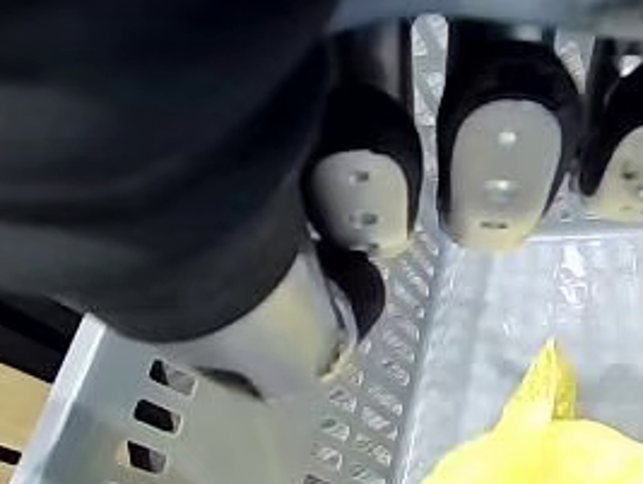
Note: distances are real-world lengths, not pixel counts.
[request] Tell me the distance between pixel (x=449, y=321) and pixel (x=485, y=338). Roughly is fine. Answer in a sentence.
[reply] As the crow flies, pixel (x=449, y=321) to pixel (x=485, y=338) is 2 cm.
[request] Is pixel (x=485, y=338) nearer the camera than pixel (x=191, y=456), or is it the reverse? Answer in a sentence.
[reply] Depth-wise, of pixel (x=485, y=338) and pixel (x=191, y=456), the nearer is pixel (x=191, y=456).
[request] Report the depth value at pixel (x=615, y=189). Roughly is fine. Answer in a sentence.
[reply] Measured from the camera, pixel (x=615, y=189) is 10 cm away.
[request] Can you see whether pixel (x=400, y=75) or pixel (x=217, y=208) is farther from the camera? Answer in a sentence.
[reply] As for pixel (x=400, y=75) and pixel (x=217, y=208), the farther away is pixel (x=400, y=75).
